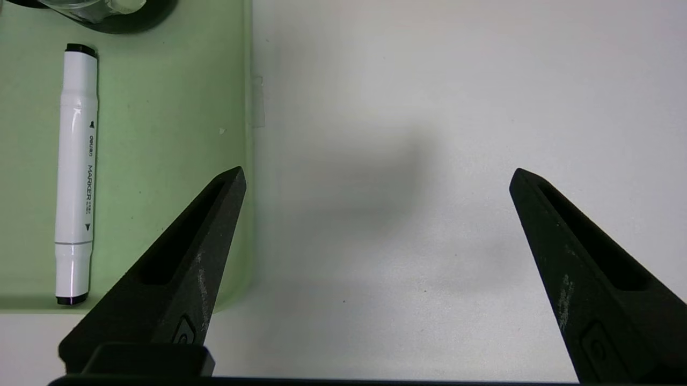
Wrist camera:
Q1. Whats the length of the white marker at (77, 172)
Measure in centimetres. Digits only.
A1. 15.1

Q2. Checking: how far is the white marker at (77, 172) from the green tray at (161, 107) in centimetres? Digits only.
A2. 6.0

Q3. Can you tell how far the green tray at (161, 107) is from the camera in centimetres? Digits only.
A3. 21.0

